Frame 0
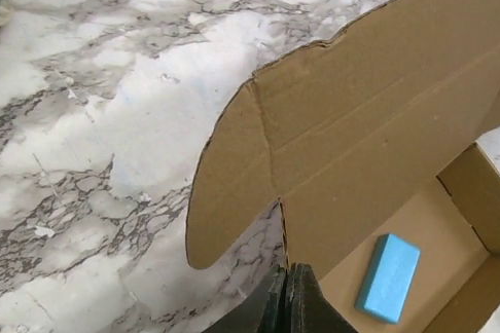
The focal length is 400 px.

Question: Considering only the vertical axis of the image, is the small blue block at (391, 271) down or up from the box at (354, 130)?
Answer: Down

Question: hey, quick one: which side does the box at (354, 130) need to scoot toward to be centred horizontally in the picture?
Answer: Left

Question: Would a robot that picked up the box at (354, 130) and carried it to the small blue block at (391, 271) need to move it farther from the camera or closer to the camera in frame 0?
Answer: Farther

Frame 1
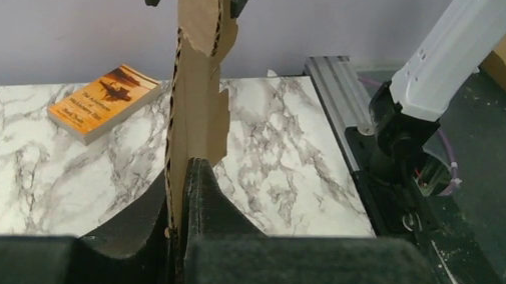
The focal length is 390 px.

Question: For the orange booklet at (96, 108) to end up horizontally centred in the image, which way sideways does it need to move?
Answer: Right

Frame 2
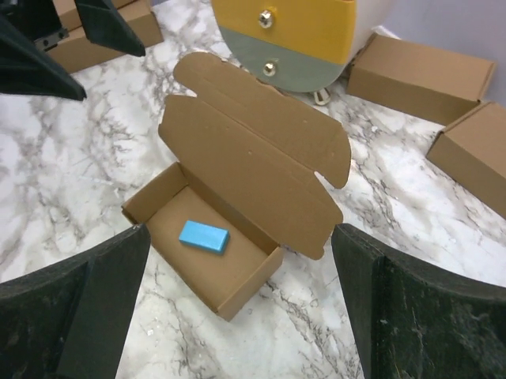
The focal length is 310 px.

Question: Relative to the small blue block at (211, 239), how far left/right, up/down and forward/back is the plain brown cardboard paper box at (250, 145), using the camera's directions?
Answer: Right by 48 millimeters, up by 106 millimeters, back by 54 millimeters

